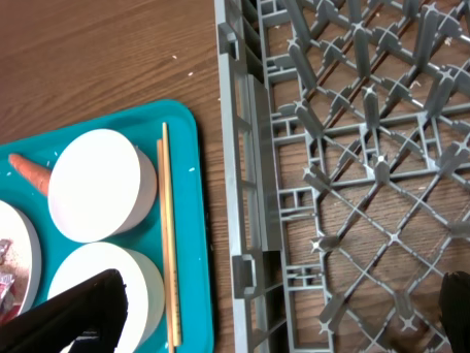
To retreat from the carrot, should a gripper at the image's centre head left or right in the picture? Answer in JSON.
Answer: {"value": "right"}
If the robot turns its camera a little to the left, does the top bowl at (102, 184) move toward the middle of the view? Answer in JSON.
Answer: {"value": "yes"}
